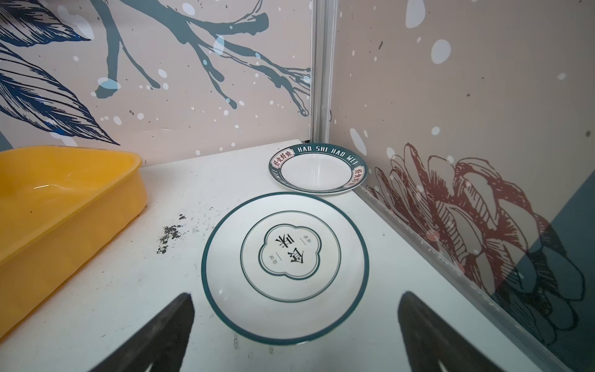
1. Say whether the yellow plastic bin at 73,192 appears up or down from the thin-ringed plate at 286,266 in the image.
Up.
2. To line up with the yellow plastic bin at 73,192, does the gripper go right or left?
Left.
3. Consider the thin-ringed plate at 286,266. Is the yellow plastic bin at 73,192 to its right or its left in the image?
Left.
